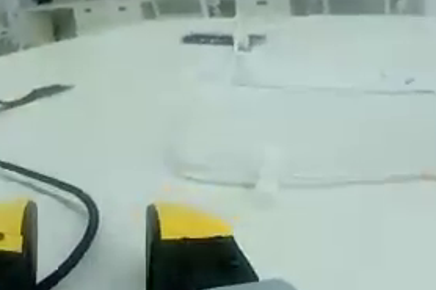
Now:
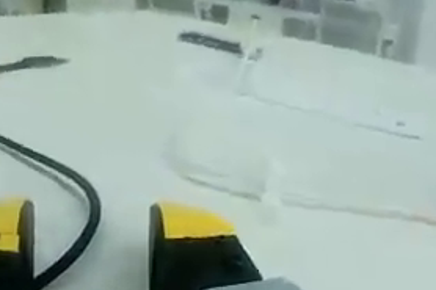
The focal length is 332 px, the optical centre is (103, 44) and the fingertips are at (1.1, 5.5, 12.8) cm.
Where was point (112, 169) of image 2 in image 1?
[114, 183]
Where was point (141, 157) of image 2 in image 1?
[139, 166]
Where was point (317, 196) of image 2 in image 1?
[321, 174]
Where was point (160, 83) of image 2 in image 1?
[159, 91]
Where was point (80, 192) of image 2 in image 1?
[80, 204]
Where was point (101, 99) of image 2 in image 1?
[102, 117]
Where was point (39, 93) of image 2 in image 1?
[48, 122]
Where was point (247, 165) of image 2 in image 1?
[243, 155]
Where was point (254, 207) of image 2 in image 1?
[249, 195]
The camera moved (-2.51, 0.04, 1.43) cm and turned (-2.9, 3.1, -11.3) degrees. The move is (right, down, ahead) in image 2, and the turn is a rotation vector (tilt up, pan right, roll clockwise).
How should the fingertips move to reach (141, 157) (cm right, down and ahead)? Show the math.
Match in image 1: (139, 166)
Lens distortion: small
With the camera's turn undone = (139, 166) rotated by (2.9, -3.1, 11.3) degrees = (98, 150)
Disparity in x = 98 - 141 = -43 px
Pixels from centre = 98 - 103 = -5 px
Depth = (focal length × move right - pixels from centre × move ahead) / disparity = (332 × (-2.51) - (-5) × 1.43) / (-43) = (-833.32 - (-7.15)) / (-43) = -826.17 / (-43) = 19.2 cm
Right of the camera ≈ 2.3 cm
Down from the camera ≈ 6.8 cm
From the fingertips = (right, down, depth) - fingertips = (2.3, 6.8, 19.2) - (1.1, 5.5, 12.8) = (1.2, 1.3, 6.4) cm
Would the fingertips close on that exact spot? no
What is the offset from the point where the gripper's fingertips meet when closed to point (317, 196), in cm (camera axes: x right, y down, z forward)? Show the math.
Match in image 1: (321, 174)
Lens distortion: too large to triangulate
Estimated depth ≈ 14.3 cm
Right of the camera ≈ 12.0 cm
Down from the camera ≈ 8.5 cm
From the fingertips = (right, down, depth) - fingertips = (12.0, 8.5, 14.3) - (1.1, 5.5, 12.8) = (10.9, 3.0, 1.5) cm
Would the fingertips close on that exact spot? no
